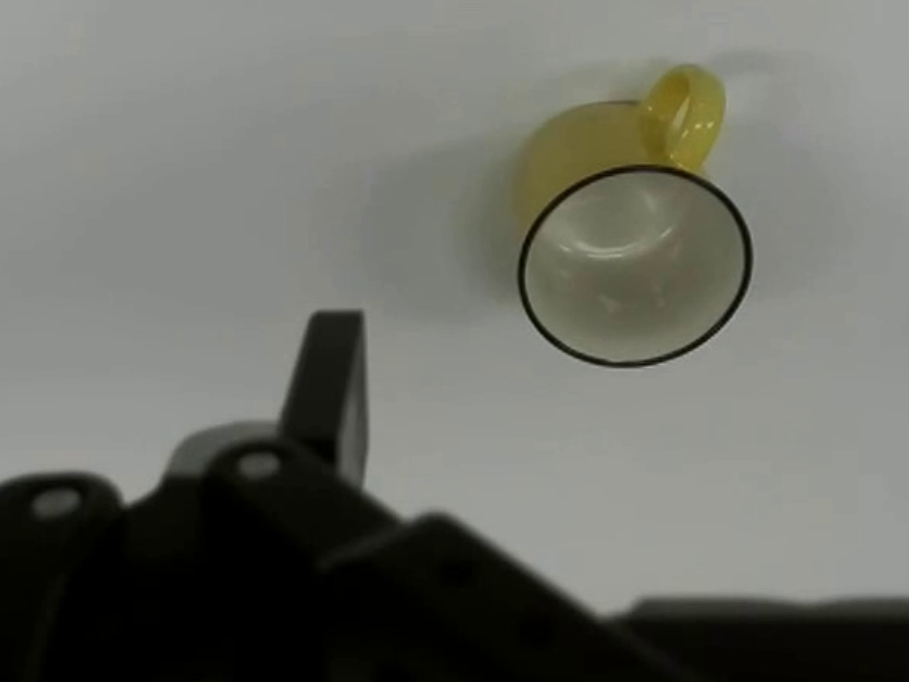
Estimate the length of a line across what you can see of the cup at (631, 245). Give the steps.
True size ≈ 11.8 cm
Edge pixels: (605, 102), (653, 363)
Apparent size = sqrt((653 - 605)^2 + (363 - 102)^2) = 265 px
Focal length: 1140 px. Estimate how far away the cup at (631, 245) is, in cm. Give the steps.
Depth = focal length * true size / apparent size = 1140 * 11.8 / 265 = 50.8 cm
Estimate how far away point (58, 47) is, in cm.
50.8
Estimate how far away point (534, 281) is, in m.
0.486
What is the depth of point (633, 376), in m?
0.601
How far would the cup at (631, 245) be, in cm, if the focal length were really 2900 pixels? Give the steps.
Depth = focal length * true size / apparent size = 2900 * 11.8 / 265 = 129.1 cm
